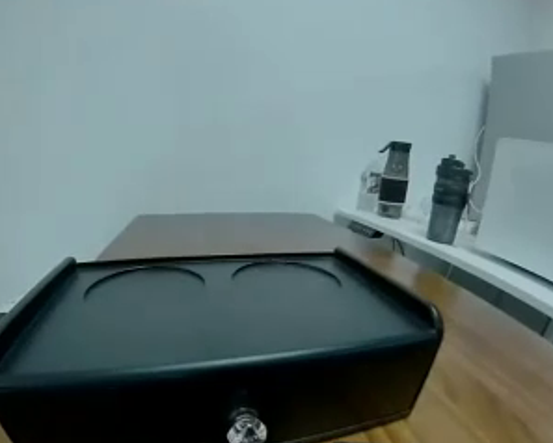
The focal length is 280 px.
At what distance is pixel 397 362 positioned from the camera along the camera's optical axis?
129 millimetres

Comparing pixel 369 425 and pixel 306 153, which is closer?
pixel 369 425

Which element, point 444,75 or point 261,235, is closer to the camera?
point 261,235

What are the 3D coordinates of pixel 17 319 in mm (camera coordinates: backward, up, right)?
(-107, -40, -133)

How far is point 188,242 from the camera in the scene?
551 mm

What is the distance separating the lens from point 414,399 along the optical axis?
145 millimetres

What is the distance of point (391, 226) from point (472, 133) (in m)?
0.727

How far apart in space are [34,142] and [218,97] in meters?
0.560

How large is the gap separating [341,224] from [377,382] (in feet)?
2.860

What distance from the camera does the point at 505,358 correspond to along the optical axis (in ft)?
0.721

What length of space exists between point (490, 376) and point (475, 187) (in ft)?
3.692

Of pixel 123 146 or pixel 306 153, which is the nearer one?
pixel 123 146

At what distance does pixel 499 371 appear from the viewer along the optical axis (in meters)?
0.199

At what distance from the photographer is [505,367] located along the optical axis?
8.04 inches

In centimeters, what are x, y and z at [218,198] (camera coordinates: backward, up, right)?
(-90.0, 7.6, -18.0)

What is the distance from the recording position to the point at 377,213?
3.062 ft

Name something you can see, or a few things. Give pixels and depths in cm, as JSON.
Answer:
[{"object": "small silver knob", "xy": [248, 429], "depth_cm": 10.1}]

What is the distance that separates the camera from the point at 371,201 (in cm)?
96.1
